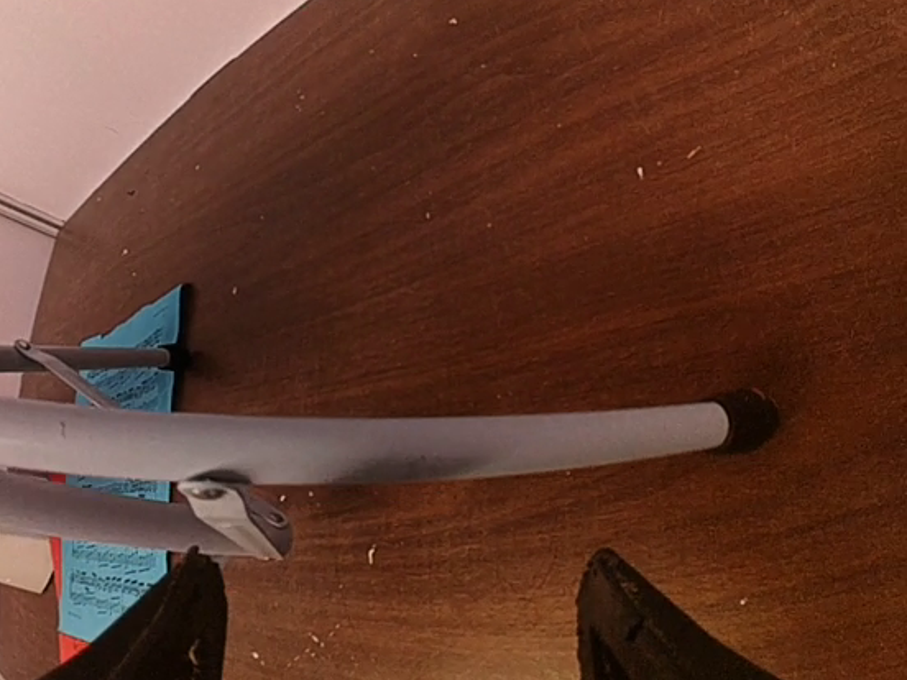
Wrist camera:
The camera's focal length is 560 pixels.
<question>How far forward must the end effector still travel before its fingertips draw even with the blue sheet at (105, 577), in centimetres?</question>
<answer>~17.7 centimetres</answer>
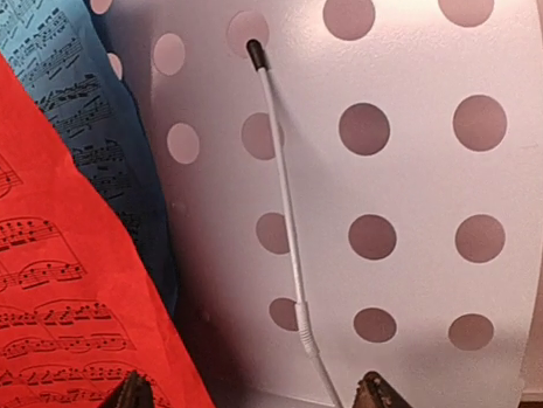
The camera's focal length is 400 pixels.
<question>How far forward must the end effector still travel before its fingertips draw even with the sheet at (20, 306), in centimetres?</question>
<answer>~6.3 centimetres</answer>
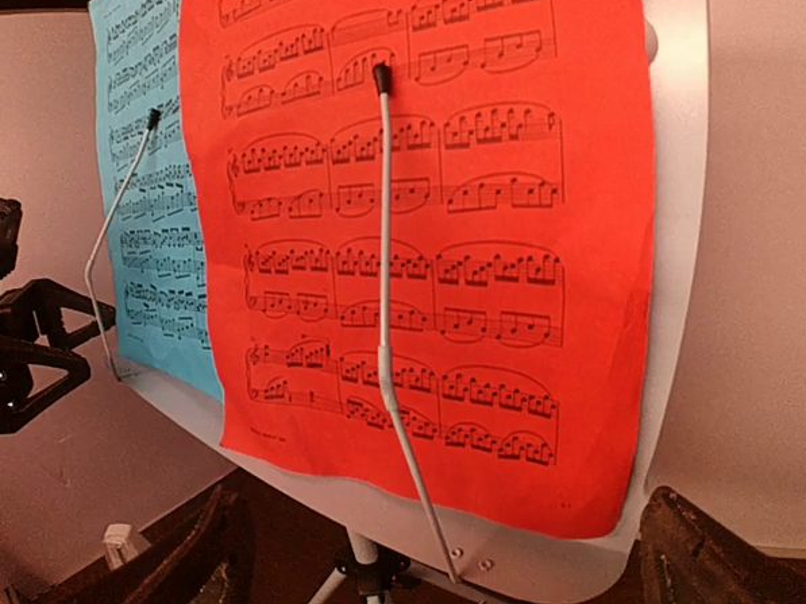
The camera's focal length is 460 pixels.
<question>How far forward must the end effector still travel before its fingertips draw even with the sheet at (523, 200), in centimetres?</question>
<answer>~7.6 centimetres</answer>
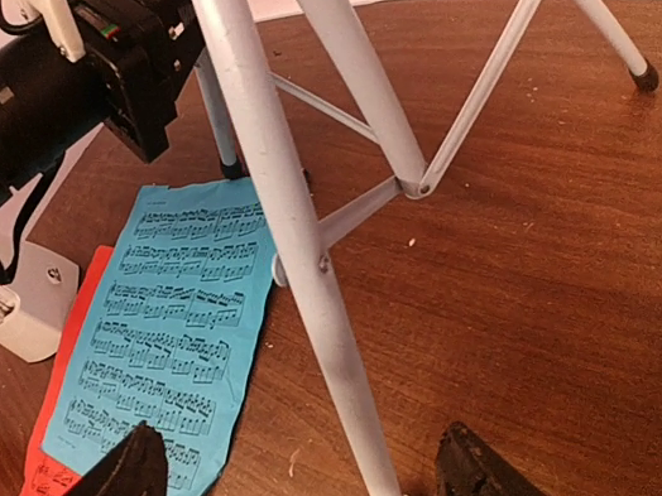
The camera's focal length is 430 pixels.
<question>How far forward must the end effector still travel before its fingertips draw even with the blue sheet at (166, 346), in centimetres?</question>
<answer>~18.6 centimetres</answer>
